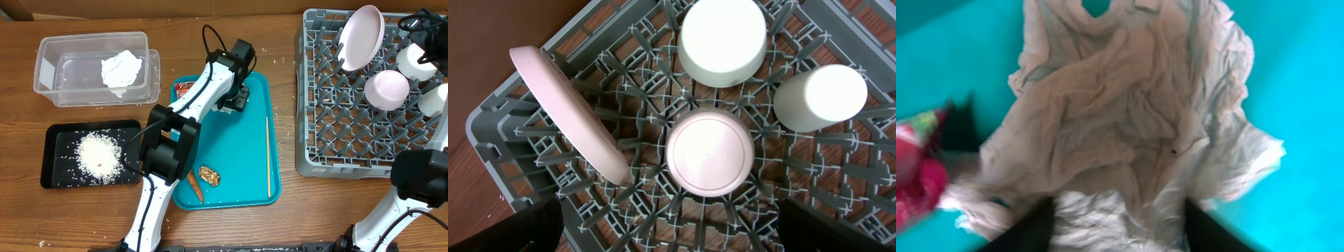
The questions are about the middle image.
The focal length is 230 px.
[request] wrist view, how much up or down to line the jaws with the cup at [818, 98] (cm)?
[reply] up by 0.2 centimeters
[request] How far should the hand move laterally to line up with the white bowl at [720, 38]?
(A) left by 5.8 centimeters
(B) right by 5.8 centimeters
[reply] B
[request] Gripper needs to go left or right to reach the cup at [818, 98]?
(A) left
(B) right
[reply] B
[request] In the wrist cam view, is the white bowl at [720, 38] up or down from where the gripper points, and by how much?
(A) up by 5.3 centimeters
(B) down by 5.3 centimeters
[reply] A
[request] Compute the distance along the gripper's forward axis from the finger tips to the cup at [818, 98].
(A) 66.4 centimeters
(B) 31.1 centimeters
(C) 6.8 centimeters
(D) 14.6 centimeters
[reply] D
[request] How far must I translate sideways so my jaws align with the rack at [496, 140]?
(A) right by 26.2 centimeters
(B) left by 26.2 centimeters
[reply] B
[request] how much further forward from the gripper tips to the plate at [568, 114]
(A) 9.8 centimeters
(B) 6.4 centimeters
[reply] A
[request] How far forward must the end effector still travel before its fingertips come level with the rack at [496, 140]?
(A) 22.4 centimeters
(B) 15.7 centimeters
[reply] A
